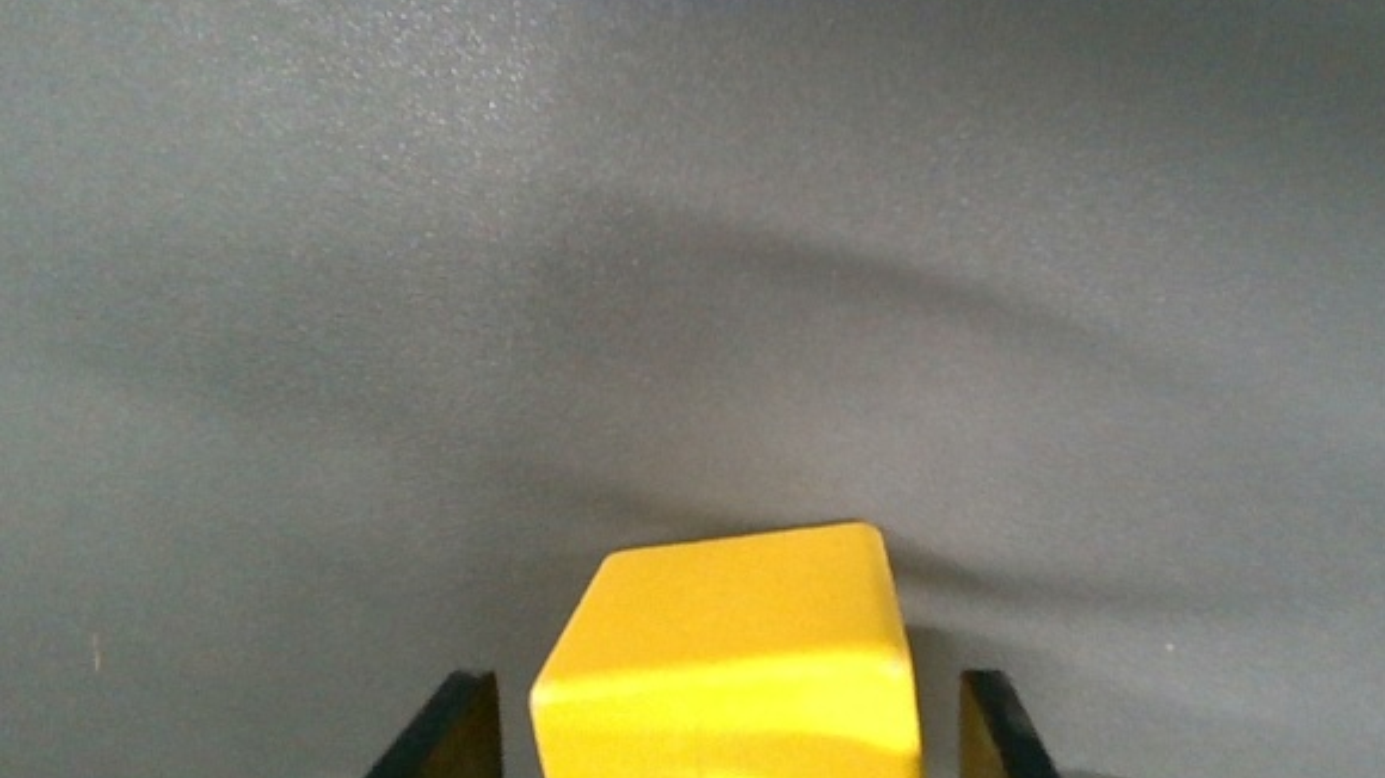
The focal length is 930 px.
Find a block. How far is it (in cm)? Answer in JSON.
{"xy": [724, 705], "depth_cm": 11.3}
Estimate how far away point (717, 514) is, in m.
0.162
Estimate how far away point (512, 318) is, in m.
0.156
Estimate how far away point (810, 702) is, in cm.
11.3
